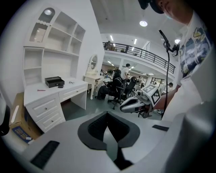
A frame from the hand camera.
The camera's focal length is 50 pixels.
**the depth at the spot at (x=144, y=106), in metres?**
0.182 metres.

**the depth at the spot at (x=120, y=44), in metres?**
3.526 metres.

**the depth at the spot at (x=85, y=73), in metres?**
1.659 metres.

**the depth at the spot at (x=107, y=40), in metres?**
3.781 metres.

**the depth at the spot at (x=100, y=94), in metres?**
1.790 metres.

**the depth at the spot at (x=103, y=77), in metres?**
2.235 metres.

